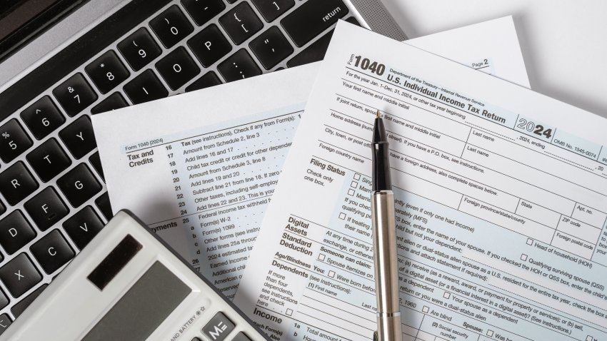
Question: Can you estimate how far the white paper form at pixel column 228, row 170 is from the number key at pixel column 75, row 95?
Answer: 83 millimetres.

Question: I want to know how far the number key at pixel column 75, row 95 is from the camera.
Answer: 371 millimetres.

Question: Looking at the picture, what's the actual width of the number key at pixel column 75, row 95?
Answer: 17 millimetres.

